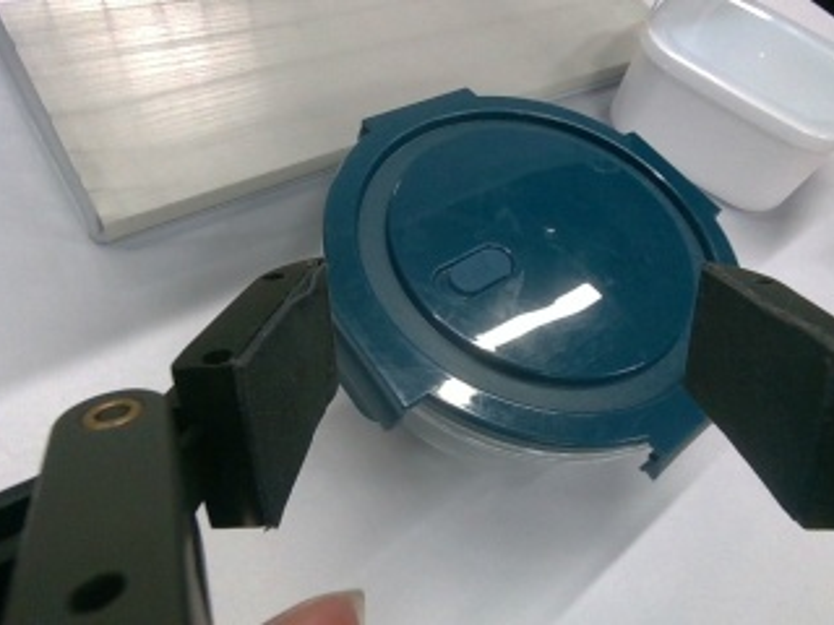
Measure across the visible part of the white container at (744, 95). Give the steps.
Physical span ≈ 10.7 cm
Opposite edges: (641, 49), (830, 149)
Span in pixels = sqrt((830 - 641)^2 + (149 - 49)^2) = 214 px
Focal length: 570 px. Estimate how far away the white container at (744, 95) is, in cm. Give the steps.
Distance = focal length * physical span / span in pixels = 570 * 10.7 / 214 = 28.5 cm
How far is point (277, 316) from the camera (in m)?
0.09
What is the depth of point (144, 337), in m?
0.21
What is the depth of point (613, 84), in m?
0.38
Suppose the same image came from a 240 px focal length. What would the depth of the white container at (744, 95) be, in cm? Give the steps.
Distance = focal length * physical span / span in pixels = 240 * 10.7 / 214 = 12.0 cm
